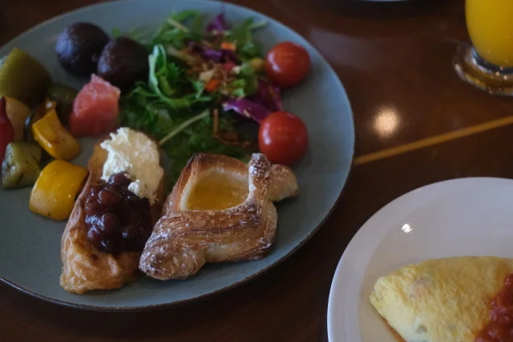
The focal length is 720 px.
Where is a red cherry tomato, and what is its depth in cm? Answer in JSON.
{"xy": [283, 138], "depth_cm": 39.2}
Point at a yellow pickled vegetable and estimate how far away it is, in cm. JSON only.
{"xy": [57, 189], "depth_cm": 38.0}
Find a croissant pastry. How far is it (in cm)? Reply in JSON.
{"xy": [216, 215], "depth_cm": 34.8}
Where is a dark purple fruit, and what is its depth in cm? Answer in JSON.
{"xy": [80, 47], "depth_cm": 43.7}
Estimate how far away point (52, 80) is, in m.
0.44
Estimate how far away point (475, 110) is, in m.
0.43
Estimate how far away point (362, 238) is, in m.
0.35
